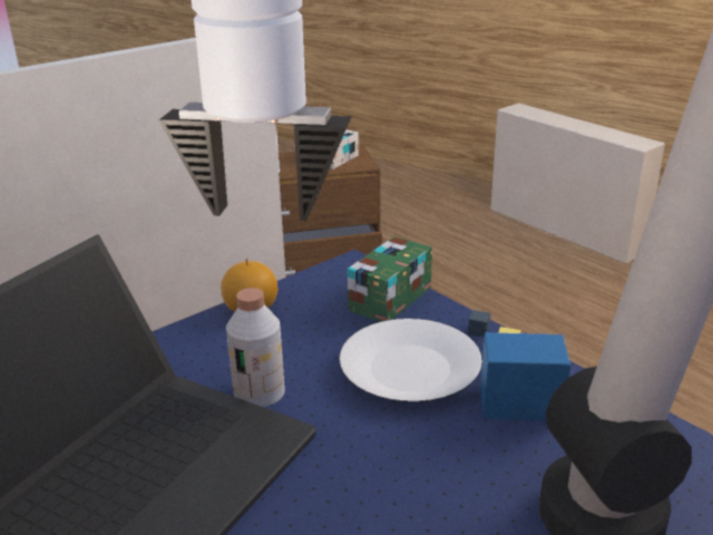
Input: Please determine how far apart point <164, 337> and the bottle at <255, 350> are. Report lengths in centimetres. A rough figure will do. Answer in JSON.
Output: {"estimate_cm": 23}
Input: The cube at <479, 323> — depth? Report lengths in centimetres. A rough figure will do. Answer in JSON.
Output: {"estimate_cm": 104}
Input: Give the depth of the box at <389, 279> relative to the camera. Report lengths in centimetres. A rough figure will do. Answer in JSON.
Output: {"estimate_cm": 106}
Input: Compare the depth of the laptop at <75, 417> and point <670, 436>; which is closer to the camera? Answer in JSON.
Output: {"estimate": "point <670, 436>"}
